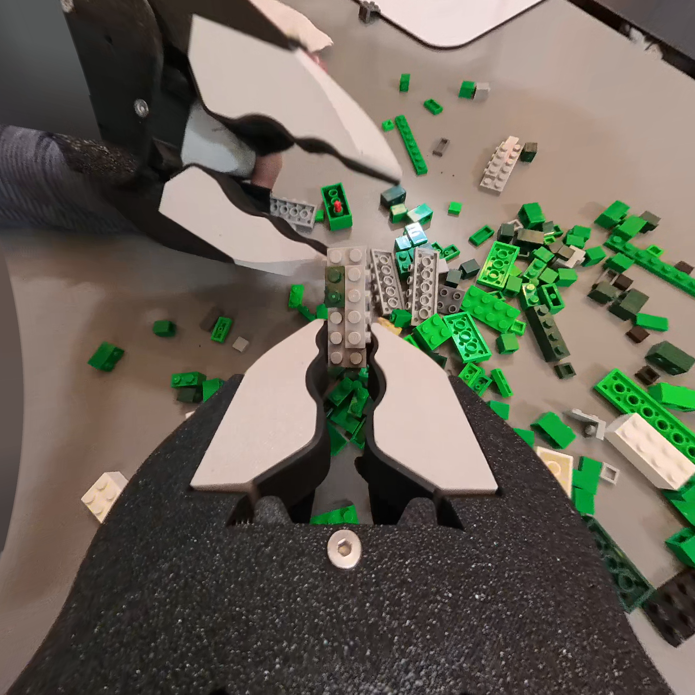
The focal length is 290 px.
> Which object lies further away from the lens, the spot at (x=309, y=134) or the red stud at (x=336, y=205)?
the red stud at (x=336, y=205)
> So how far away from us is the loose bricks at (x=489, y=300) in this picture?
17.4 centimeters
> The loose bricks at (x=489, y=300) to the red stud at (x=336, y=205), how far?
11.8 centimeters
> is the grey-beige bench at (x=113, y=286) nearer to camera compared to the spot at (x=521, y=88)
yes
